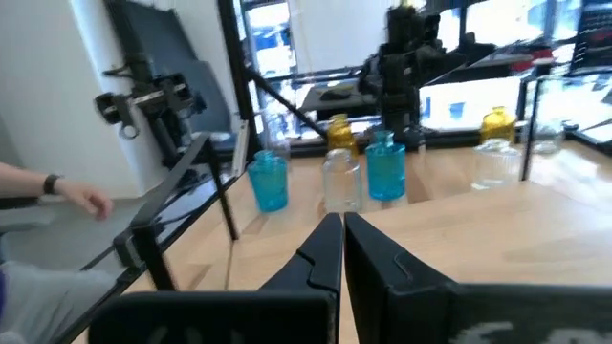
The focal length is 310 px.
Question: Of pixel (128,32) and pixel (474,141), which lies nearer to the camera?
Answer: pixel (474,141)

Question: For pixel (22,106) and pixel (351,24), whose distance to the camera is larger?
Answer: pixel (351,24)

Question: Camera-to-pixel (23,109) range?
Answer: 222 cm

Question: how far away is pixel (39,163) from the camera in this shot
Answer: 241 cm

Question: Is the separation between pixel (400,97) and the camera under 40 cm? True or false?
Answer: false

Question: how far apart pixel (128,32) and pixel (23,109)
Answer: 98 cm

